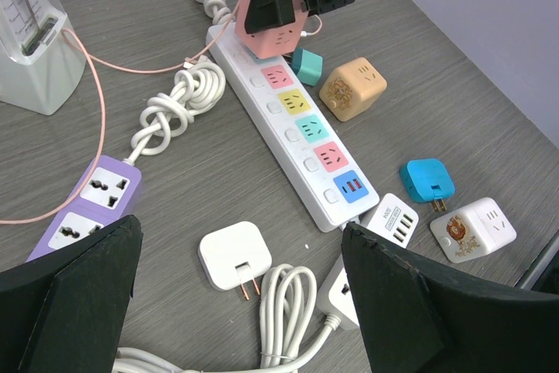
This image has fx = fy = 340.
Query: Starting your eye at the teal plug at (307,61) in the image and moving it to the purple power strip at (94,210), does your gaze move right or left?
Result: Left.
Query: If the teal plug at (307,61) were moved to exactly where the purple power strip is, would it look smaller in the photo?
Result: No.
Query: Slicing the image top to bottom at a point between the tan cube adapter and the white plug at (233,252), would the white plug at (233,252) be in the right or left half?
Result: Left.
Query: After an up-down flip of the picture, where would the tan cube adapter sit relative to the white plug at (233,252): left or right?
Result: Right.
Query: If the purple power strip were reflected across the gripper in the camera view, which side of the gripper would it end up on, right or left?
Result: Right.
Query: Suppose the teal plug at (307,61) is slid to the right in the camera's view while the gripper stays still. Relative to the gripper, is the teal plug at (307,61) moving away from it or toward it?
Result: Away from it.
